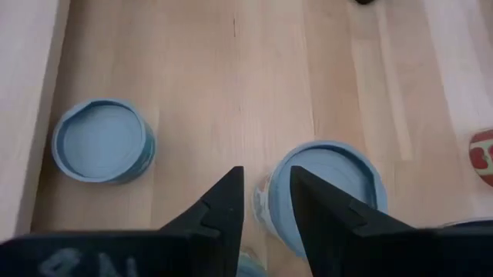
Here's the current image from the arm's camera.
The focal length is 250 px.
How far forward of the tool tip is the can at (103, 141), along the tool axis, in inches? 3.1in
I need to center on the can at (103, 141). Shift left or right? Left
